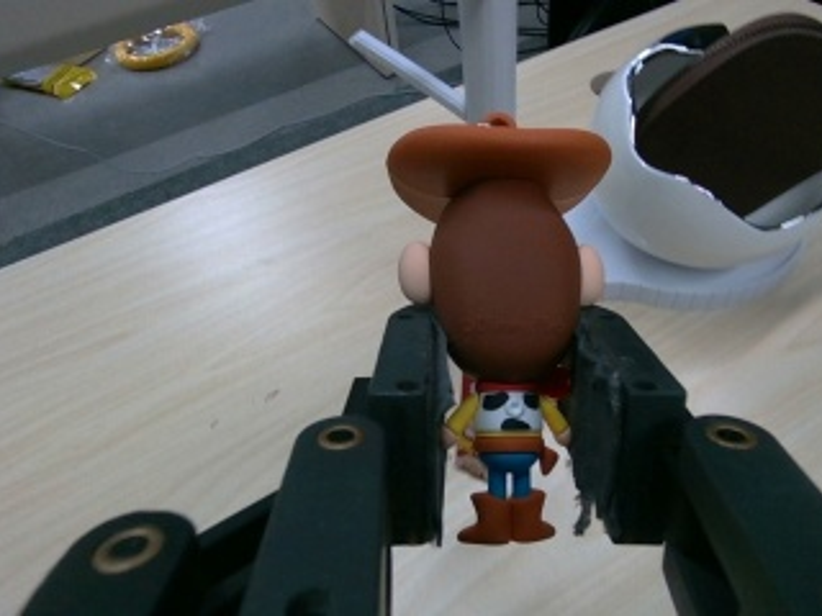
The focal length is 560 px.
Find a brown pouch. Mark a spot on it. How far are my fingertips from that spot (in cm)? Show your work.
Where the fingertips would meet: at (504, 345), depth: about 11.4 cm
Brown pouch: at (769, 109), depth: about 26.7 cm
Ahead = object depth - fingertip depth = 26.7 - 11.4 = 15.3 cm
Right of the fingertips: about 14.1 cm
Down from the fingertips: about -10.4 cm
Straight-line distance = sqrt(ahead^2 + right^2 + down^2) = sqrt(15.3^2 + 14.1^2 + (-10.4)^2) = 23.3 cm
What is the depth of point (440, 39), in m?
1.975
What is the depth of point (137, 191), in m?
1.562
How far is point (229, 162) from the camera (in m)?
1.615
